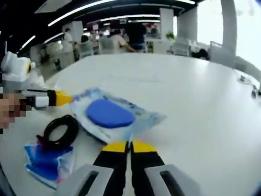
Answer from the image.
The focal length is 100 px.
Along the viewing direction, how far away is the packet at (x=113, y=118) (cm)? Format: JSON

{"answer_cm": 17.3}

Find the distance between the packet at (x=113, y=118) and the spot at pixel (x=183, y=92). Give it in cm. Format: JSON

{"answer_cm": 27.7}

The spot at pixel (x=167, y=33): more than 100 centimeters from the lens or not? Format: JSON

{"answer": true}

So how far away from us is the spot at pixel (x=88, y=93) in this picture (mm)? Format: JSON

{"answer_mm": 235}

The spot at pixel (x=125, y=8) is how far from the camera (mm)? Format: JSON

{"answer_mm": 3753}

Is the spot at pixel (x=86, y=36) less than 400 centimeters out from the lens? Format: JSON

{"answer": true}

